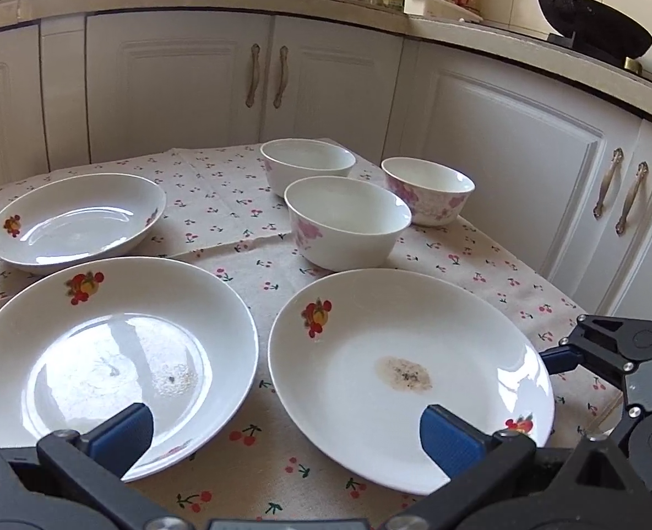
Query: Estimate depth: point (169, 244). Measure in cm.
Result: about 36.0 cm
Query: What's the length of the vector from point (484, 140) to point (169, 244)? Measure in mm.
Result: about 746 mm
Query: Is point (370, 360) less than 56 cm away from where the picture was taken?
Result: yes
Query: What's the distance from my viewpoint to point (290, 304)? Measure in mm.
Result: about 259 mm
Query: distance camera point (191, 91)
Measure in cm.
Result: about 75.1 cm
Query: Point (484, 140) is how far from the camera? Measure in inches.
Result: about 33.3 in
